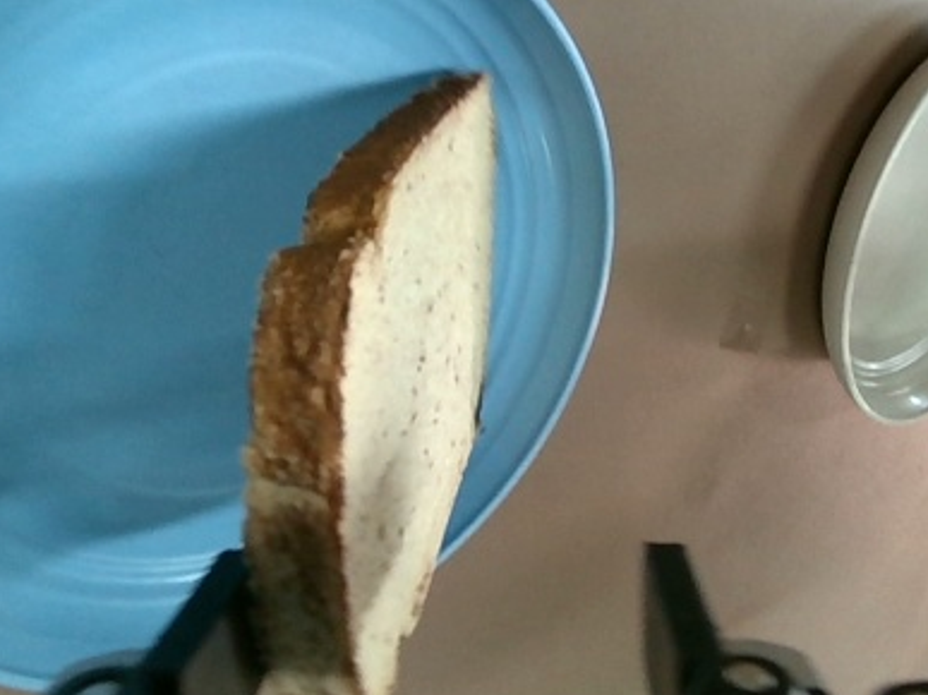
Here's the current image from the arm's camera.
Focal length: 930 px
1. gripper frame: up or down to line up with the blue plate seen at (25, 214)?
up
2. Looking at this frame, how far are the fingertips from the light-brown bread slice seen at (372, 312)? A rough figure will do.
6cm
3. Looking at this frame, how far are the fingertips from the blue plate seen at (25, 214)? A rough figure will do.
12cm
